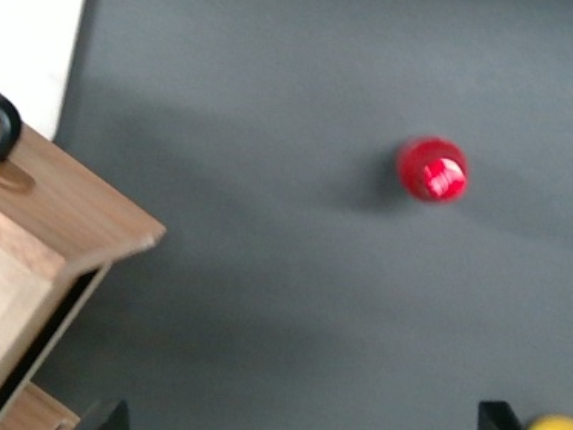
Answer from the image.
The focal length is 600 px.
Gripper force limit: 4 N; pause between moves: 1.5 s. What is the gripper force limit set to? The gripper force limit is 4 N.
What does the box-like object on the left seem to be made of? Light brown wood
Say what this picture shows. A shiny red object stands on a plain grey surface, with part of a piece of furniture on the left.
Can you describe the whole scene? The view looks down on a mostly empty grey surface with a small, shiny red object on the right side. A box-like piece with a black knob comes in from the left, below a white area in the top corner. Dark parts poke in along the bottom edge, and there's a bit of something yellow in the bottom right corner.
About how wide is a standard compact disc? A standard compact disc is about 12 centimetres across.
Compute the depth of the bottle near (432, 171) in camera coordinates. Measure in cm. 39.4 centimeters
